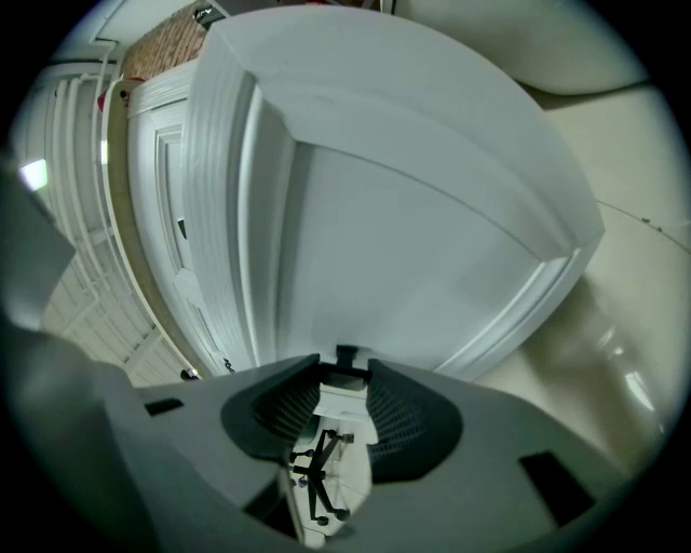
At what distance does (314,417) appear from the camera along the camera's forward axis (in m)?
1.394

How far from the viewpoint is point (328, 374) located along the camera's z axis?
3.85 inches

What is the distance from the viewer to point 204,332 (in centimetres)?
31.0

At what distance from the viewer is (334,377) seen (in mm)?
98
